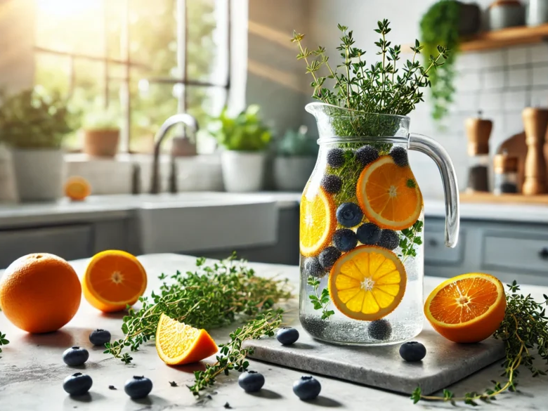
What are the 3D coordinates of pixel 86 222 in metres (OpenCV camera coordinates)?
(-0.67, 0.06, 2.38)

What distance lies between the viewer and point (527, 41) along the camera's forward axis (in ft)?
10.5

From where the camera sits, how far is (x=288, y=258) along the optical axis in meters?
3.31

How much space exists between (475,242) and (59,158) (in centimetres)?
176

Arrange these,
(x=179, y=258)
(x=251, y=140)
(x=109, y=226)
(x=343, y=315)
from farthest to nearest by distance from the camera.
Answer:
(x=251, y=140) → (x=109, y=226) → (x=179, y=258) → (x=343, y=315)

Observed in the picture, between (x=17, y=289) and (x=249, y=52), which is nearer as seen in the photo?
(x=17, y=289)

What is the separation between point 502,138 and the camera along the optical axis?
3.39m

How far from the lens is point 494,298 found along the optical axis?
29.1 inches

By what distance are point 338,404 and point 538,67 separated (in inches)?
121

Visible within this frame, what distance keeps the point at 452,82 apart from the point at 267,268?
2.47 metres

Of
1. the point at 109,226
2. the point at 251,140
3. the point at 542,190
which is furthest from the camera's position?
the point at 251,140

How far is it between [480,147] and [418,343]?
8.91 feet

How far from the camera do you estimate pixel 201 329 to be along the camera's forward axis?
771 mm

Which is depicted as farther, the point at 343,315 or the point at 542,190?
the point at 542,190

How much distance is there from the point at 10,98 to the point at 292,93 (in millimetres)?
1947

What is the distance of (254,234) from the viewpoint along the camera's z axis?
9.91 feet

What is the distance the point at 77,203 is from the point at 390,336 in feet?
6.97

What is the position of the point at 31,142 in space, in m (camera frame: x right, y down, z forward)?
(-0.98, -0.26, 2.70)

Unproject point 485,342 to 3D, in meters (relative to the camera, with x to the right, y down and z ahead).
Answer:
(0.24, 0.16, 0.76)

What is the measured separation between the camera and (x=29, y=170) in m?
2.71

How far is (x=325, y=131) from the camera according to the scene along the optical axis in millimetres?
755

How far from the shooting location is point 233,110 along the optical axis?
13.1ft

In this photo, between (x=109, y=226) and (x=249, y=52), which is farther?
(x=249, y=52)
